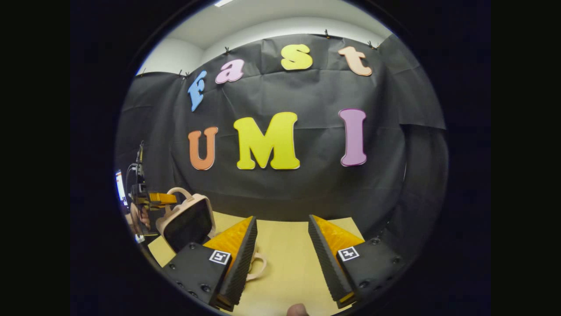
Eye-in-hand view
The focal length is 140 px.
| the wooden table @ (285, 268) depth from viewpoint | 46.0 centimeters. |
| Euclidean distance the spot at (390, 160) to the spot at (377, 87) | 46.9 centimeters. |
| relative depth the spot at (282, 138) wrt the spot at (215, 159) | -14.8 centimeters. |
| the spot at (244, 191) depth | 82.6 centimeters. |
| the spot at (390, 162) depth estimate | 62.2 centimeters. |
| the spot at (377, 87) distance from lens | 52.6 centimeters. |
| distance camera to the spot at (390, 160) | 61.9 centimeters. |
